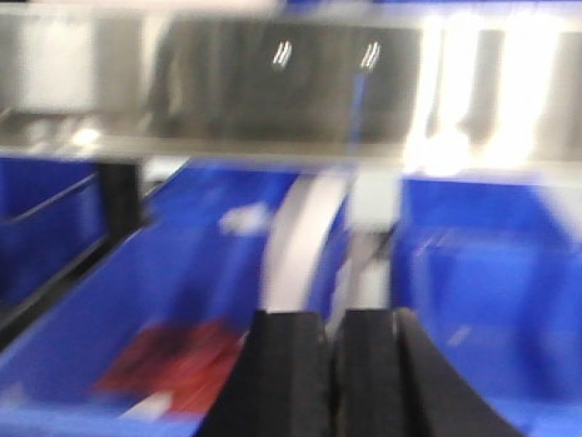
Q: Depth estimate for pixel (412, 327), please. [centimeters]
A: 10.8
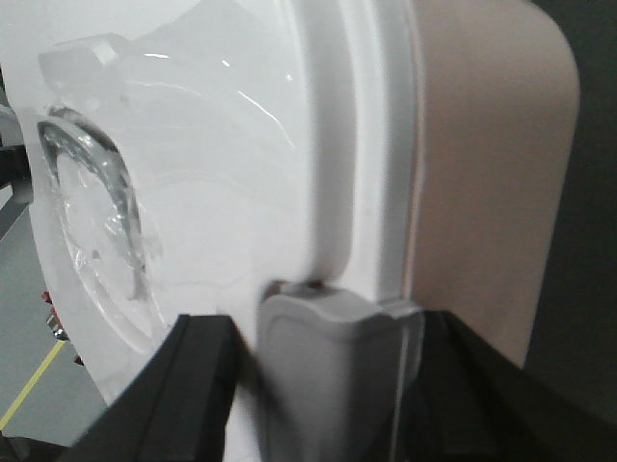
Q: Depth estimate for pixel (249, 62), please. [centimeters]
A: 9.4
